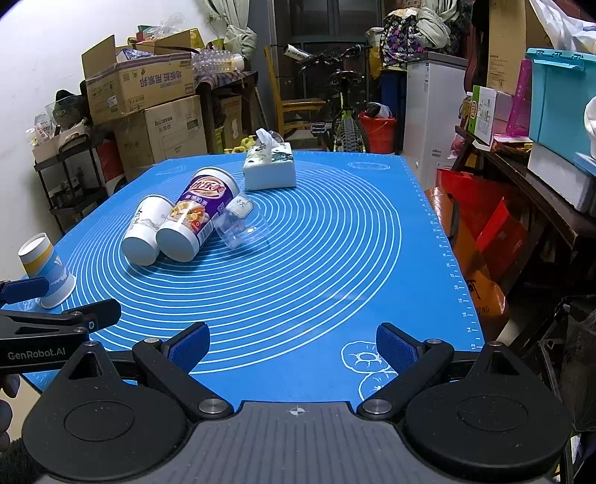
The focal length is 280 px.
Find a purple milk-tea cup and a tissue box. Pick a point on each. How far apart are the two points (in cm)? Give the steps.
Purple milk-tea cup: pixel (197, 220), depth ≈ 30.2 cm
Tissue box: pixel (270, 168), depth ≈ 44.2 cm
Gap in the image plane ≈ 12.7 cm
Depth gap = 44.2 - 30.2 = 14.0 cm
Straight-line distance = √(gap in the image plane² + depth gap²) = √(12.7² + 14.0²) = 18.9 cm
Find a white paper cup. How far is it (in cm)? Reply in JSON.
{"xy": [143, 233], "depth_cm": 29.0}
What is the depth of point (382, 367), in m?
0.195
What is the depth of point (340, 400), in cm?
17.7
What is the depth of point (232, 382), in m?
0.191
